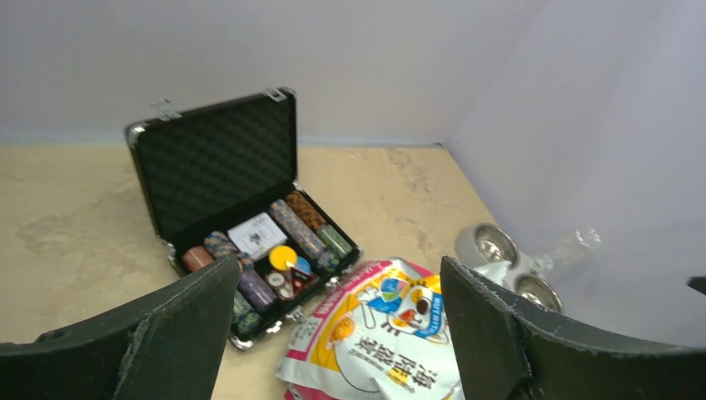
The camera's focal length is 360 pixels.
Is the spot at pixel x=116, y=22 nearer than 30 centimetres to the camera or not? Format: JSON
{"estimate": false}
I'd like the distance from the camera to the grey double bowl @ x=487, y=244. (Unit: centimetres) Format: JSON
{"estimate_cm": 90.5}
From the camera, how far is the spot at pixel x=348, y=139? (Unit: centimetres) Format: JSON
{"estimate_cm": 100.3}
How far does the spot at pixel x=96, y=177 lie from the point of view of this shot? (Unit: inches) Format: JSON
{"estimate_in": 25.9}
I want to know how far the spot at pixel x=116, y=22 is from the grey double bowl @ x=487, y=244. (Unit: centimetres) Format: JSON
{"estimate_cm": 89.0}
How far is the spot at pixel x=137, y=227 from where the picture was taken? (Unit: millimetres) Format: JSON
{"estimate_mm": 628}
